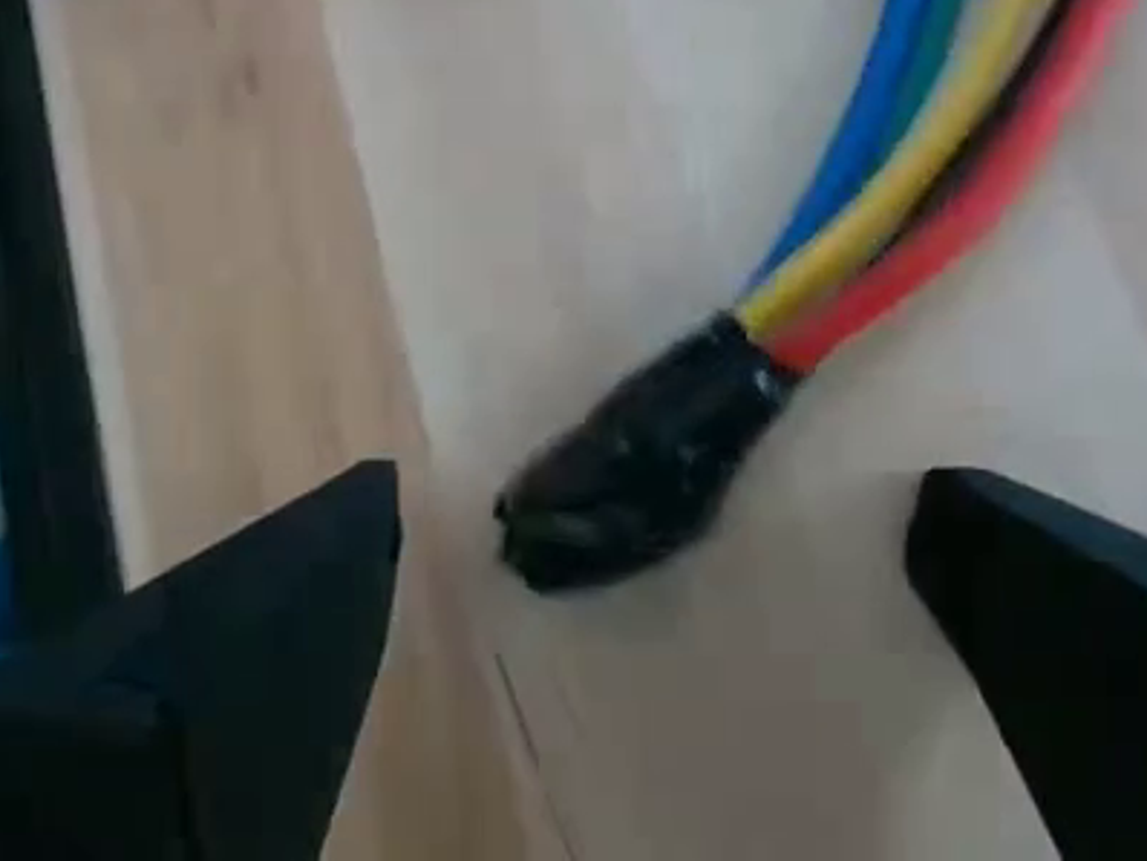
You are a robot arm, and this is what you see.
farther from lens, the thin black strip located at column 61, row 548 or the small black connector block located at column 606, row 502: thin black strip
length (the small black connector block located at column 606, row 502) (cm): 4
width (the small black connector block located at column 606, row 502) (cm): 2
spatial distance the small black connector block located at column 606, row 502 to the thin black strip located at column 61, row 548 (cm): 8
